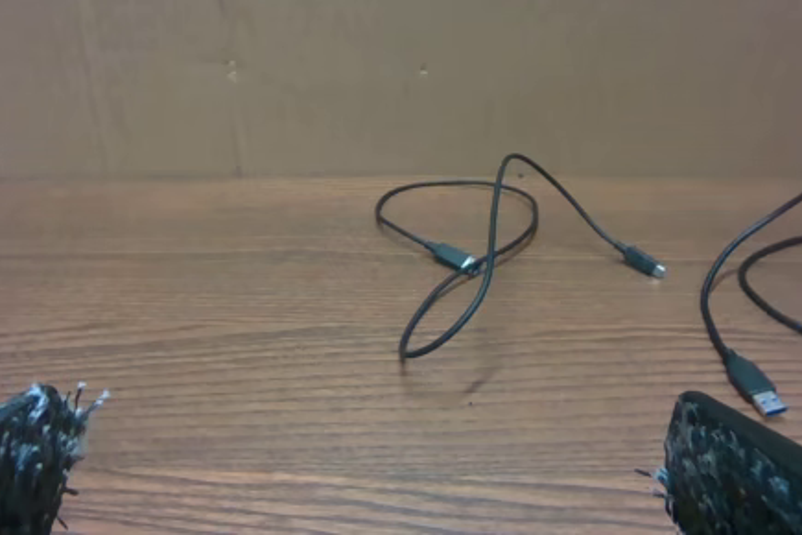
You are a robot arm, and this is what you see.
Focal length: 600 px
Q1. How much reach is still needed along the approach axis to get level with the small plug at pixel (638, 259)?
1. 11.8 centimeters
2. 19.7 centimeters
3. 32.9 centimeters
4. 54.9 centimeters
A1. 3

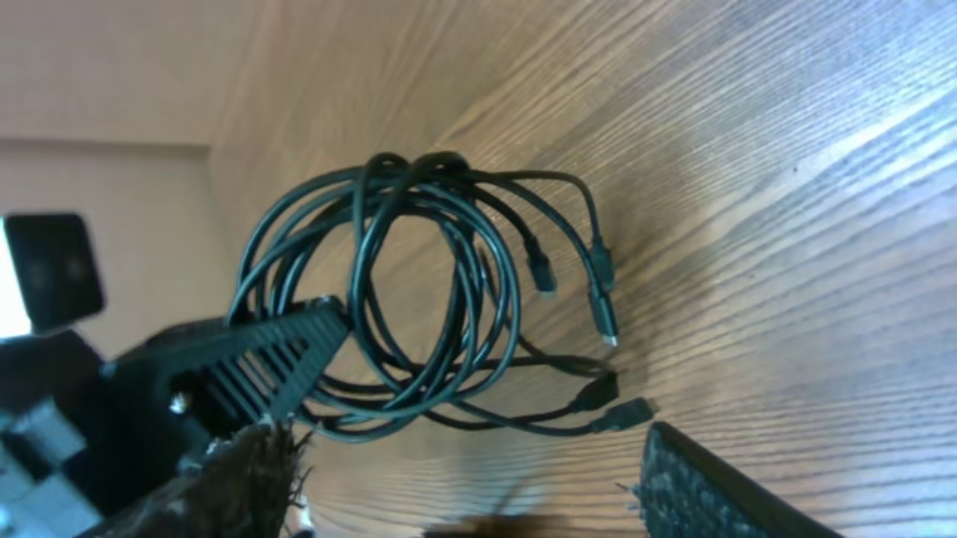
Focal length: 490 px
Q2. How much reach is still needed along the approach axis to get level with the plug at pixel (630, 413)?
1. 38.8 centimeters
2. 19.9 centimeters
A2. 2

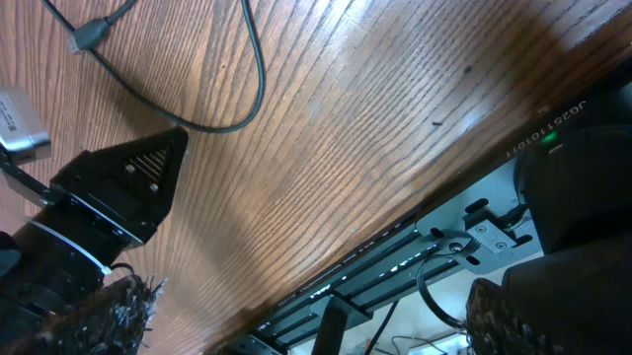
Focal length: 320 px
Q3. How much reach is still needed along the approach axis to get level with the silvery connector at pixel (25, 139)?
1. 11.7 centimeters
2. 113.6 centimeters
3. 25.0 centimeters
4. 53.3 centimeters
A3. 1

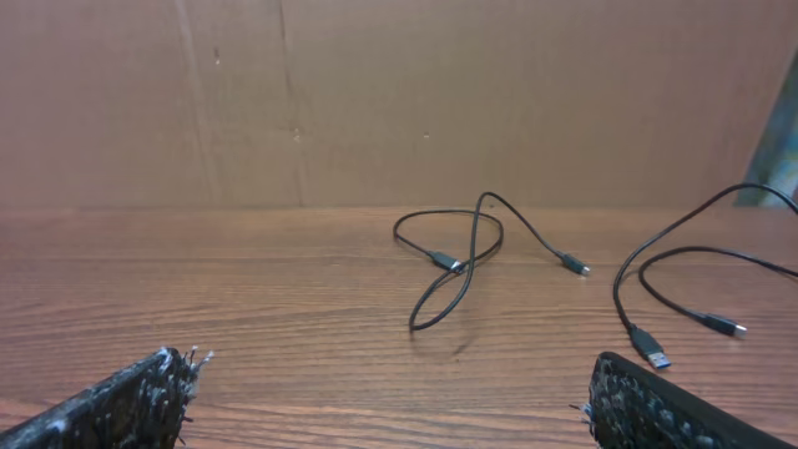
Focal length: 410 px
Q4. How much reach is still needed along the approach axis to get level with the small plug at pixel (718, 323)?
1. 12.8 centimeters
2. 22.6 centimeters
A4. 2

